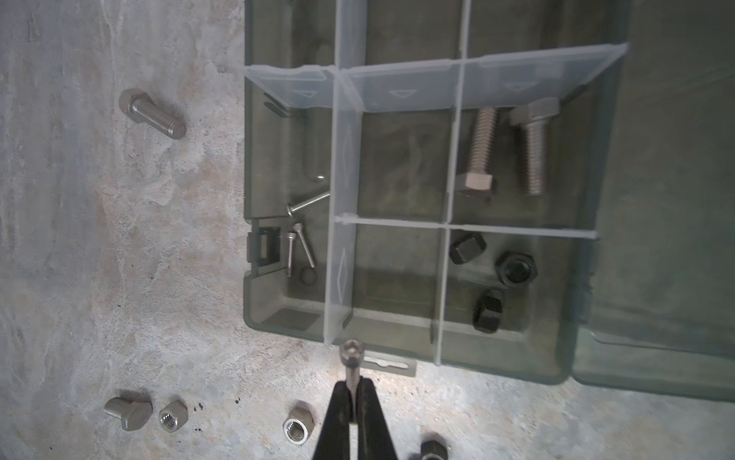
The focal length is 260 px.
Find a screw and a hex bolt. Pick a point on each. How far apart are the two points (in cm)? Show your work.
Screw: pixel (297, 225), depth ~ 21.3 cm
Hex bolt: pixel (134, 413), depth ~ 27.0 cm
Difference across the image ~ 25.7 cm
Depth difference = 27.0 - 21.3 = 5.7 cm
Straight-line distance = sqrt(difference across the image**2 + depth difference**2) = sqrt(25.7**2 + 5.7**2) = 26.3 cm
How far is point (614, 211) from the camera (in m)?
0.16
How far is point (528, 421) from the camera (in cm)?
18.9
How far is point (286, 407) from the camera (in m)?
0.24
